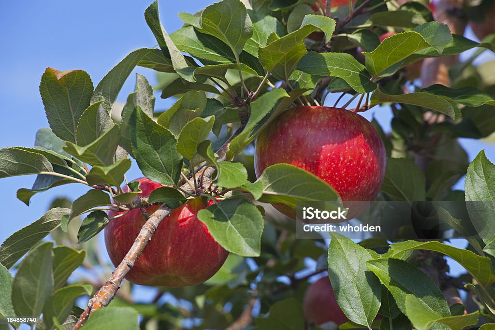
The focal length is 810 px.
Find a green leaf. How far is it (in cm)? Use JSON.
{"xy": [211, 49], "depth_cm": 52.0}
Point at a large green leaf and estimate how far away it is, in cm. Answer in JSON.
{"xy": [353, 280], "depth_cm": 48.6}
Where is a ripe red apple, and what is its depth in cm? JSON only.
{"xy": [327, 150], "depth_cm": 50.4}
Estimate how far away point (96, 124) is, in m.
0.456
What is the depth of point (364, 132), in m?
0.519
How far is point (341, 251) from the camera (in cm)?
49.1
